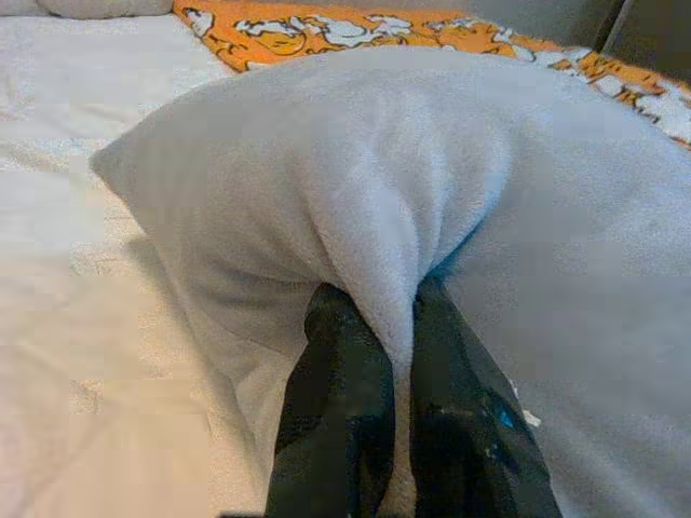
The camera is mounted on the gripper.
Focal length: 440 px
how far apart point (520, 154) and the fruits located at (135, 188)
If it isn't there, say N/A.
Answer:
N/A
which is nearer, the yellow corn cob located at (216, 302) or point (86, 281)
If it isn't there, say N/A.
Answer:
N/A
